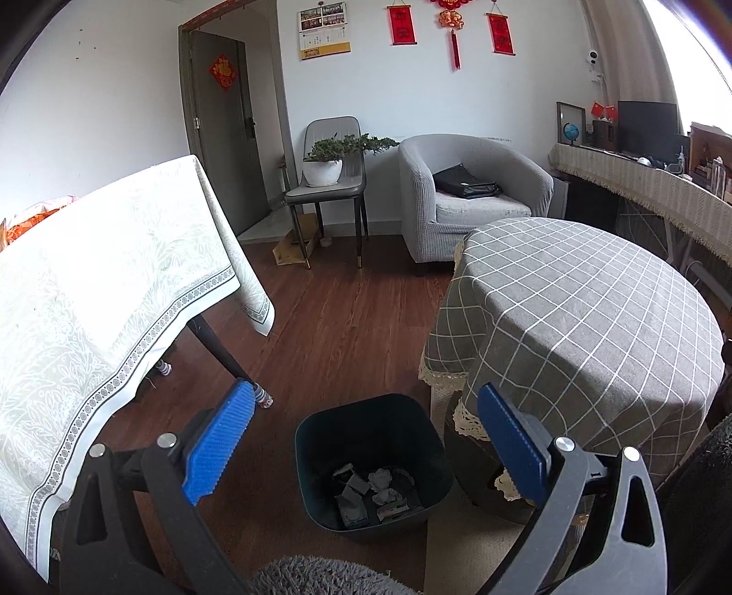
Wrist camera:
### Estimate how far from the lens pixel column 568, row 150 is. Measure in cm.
117.0

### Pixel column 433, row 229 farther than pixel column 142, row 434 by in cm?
46.3

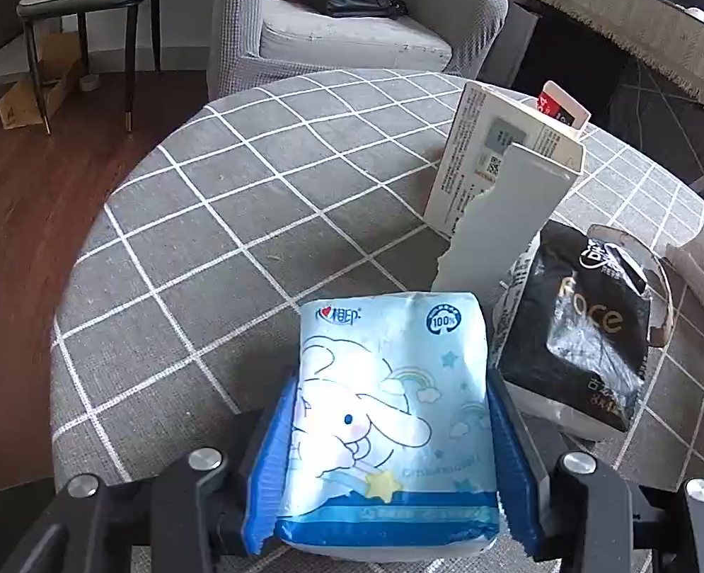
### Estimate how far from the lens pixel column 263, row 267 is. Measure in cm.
16.5

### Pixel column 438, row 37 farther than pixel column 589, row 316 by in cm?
84.6

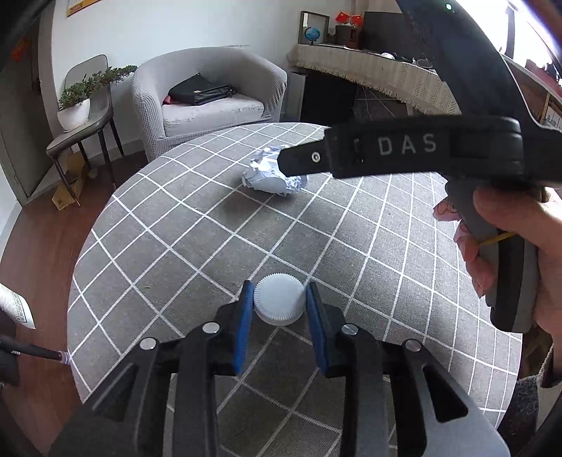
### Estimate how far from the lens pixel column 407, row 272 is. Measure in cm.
14.9

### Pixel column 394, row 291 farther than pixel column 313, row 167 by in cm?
2.2

